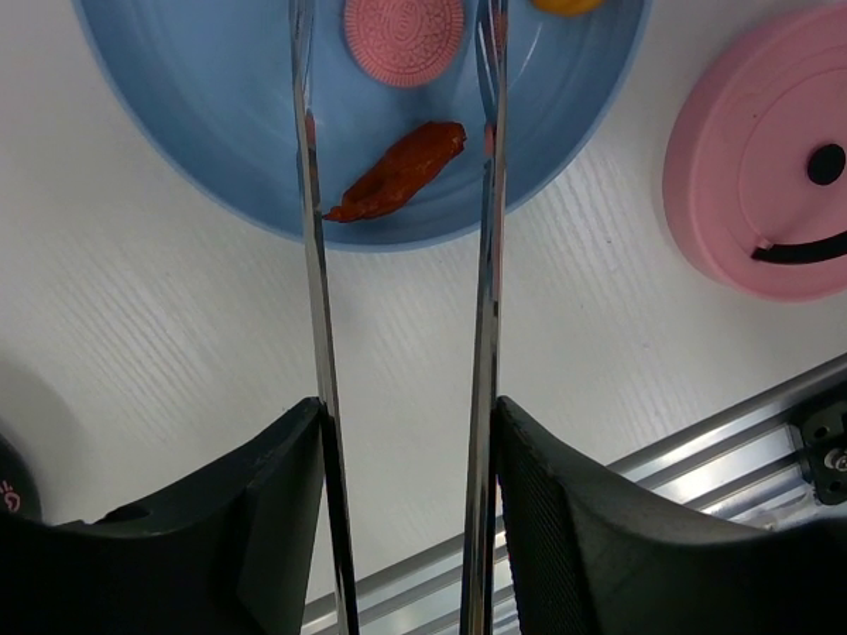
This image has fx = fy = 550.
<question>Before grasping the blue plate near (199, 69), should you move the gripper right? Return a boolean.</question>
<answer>False</answer>
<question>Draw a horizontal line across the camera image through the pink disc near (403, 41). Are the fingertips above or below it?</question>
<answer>Below.</answer>
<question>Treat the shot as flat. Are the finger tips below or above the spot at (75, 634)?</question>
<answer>Above.</answer>
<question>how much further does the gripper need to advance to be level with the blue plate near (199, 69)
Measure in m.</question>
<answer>0.129 metres forward.</answer>
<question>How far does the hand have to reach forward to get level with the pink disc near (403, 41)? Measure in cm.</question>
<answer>13.6 centimetres.</answer>
